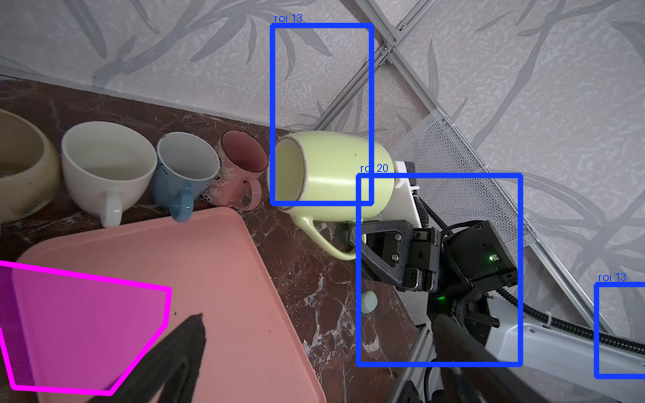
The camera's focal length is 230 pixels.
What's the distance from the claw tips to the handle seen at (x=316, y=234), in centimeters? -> 10.7
